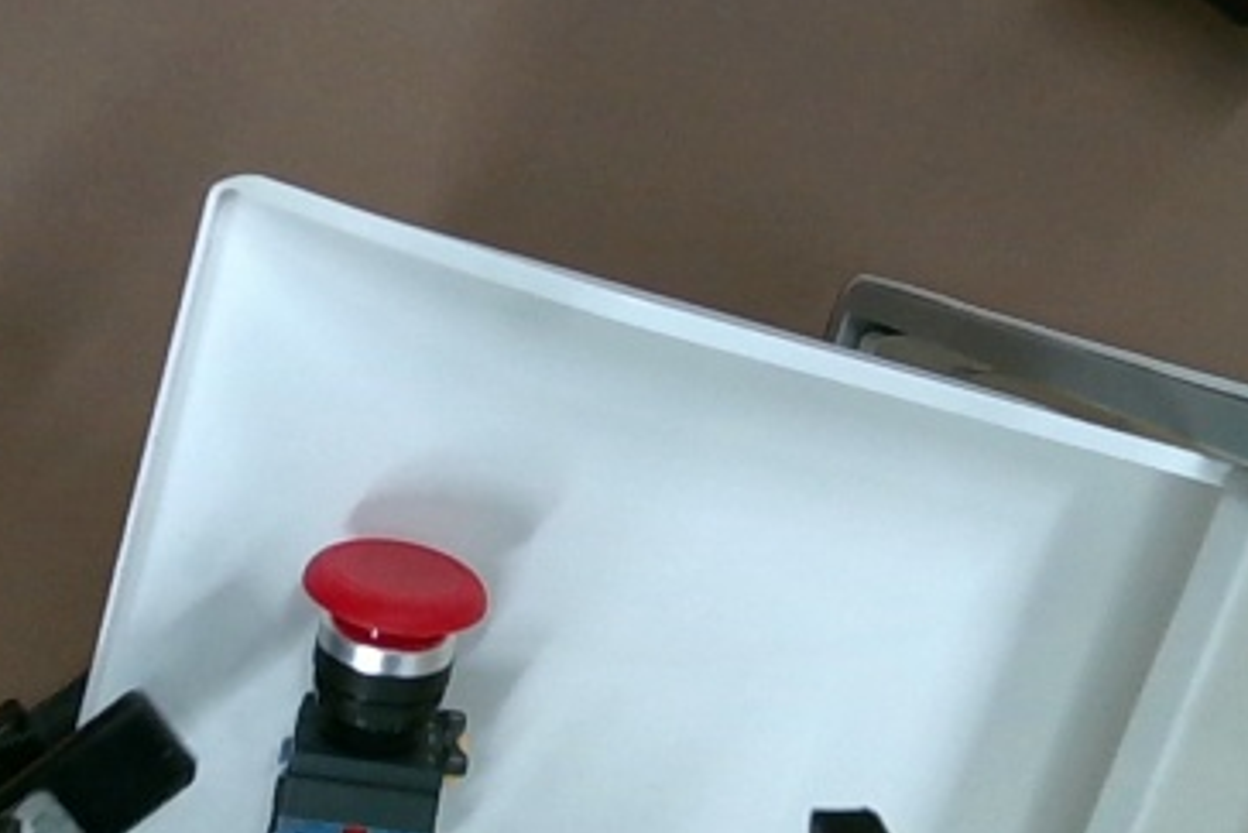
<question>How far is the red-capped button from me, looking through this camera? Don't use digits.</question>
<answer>twenty-seven centimetres</answer>
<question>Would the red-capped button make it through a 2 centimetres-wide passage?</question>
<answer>no</answer>
